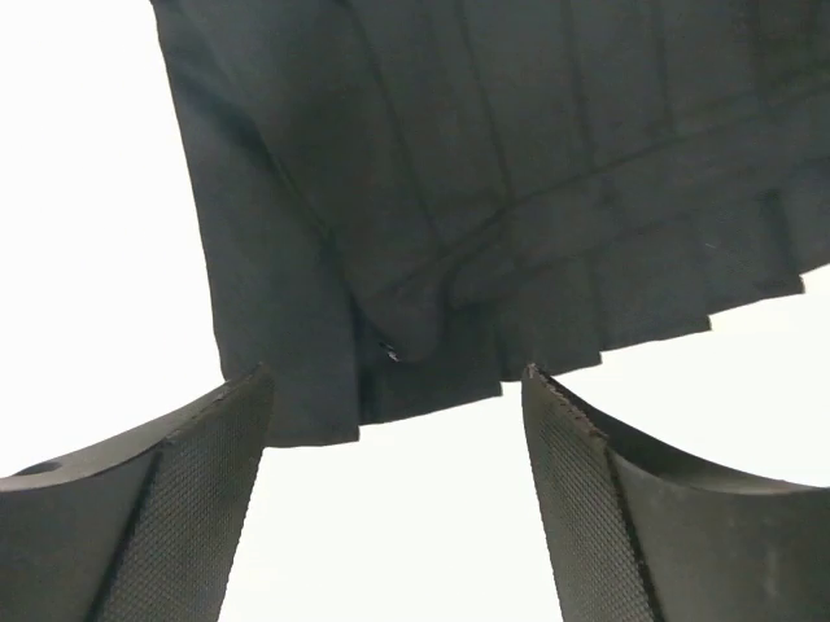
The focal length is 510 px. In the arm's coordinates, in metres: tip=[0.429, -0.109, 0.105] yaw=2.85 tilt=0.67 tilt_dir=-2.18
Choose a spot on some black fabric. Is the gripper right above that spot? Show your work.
Black fabric: at (490, 187)
Spot straight below the gripper: (358, 308)
Error right in the image ≈ 0.060 m
Error up in the image ≈ 0.053 m
Image right, in the arm's axes = (cos(yaw), sin(yaw)) = (cos(2.85), sin(2.85)) = (-0.958, 0.287)
Image up, in the arm's axes = (-sin(yaw), cos(yaw)) = (-0.287, -0.958)
Move = error right × image right + error up × image up = 0.060 × (-0.958, 0.287) + 0.053 × (-0.287, -0.958) = (-0.073, -0.034) m
Goal = tip + move = (0.429, -0.109) + (-0.073, -0.034) = (0.356, -0.143) m
Length of the move = √((-0.073)² + (-0.034)²) = 0.081 m
Lined up (within 0.02 m)? 0.081 ≥ 0.02, so no
